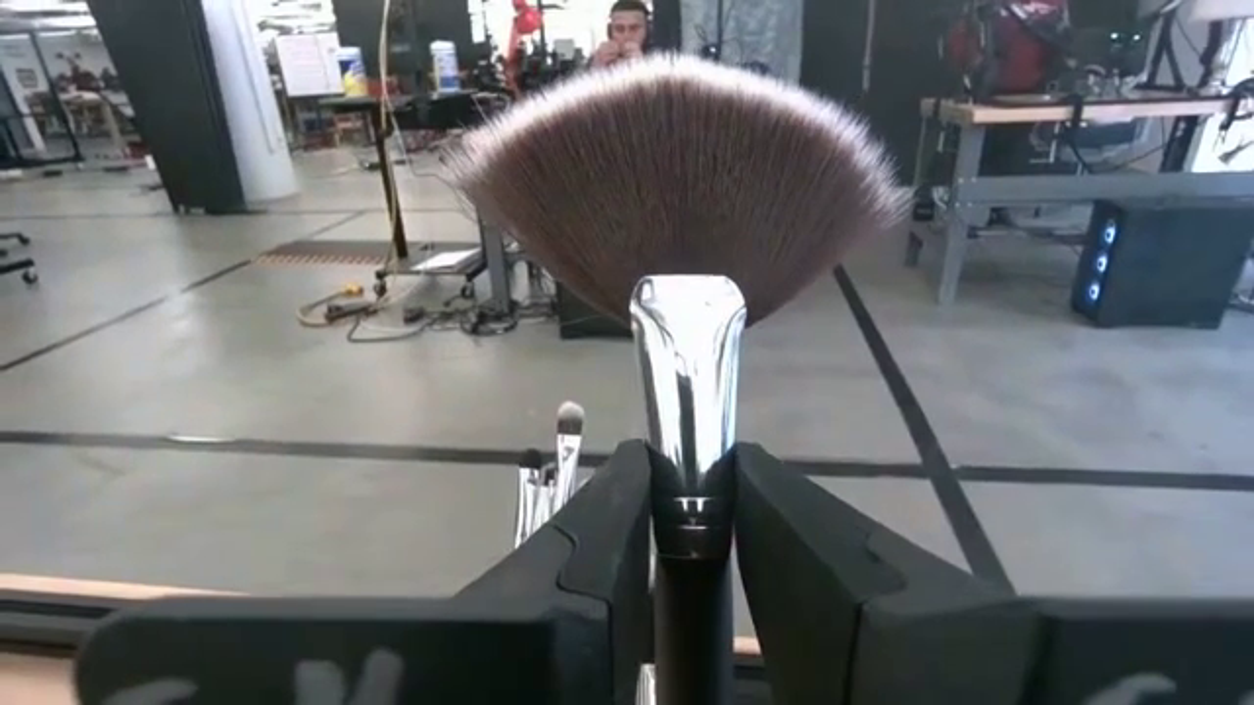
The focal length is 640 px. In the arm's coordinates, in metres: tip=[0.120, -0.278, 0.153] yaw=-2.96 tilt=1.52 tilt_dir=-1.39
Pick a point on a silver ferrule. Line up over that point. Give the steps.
Silver ferrule: at (686, 306)
Spot straight below the gripper: (690, 464)
Gap right in the picture ~ 0.000 m
Gap up in the picture ~ 0.003 m
Picture right, in the arm's axes = (cos(yaw), sin(yaw)) = (cos(-2.96), sin(-2.96)) = (-0.984, -0.181)
Picture up, in the arm's axes = (-sin(yaw), cos(yaw)) = (0.181, -0.984)
Move = gap right * picture right + gap up * picture up = 0.000 * (-0.984, -0.181) + 0.003 * (0.181, -0.984) = (0.001, -0.003) m
Target = tip + move = (0.120, -0.278) + (0.001, -0.003) = (0.121, -0.281) m
Distance to move = sqrt(0.001**2 + (-0.003)**2) = 0.003 m
Lined up before moving (within 0.02 m)? 0.003 < 0.02, so yes
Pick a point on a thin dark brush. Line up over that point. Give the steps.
Thin dark brush: at (676, 167)
Spot straight below the gripper: (690, 464)
Gap right in the picture ~ -0.002 m
Gap up in the picture ~ 0.018 m
Picture right, in the arm's axes = (cos(yaw), sin(yaw)) = (cos(-2.96), sin(-2.96)) = (-0.984, -0.181)
Picture up, in the arm's axes = (-sin(yaw), cos(yaw)) = (0.181, -0.984)
Move = gap right * picture right + gap up * picture up = -0.002 * (-0.984, -0.181) + 0.018 * (0.181, -0.984) = (0.005, -0.017) m
Target = tip + move = (0.120, -0.278) + (0.005, -0.017) = (0.125, -0.295) m
Distance to move = sqrt(0.005**2 + (-0.017)**2) = 0.018 m
Lined up before moving (within 0.02 m)? 0.018 < 0.02, so yes
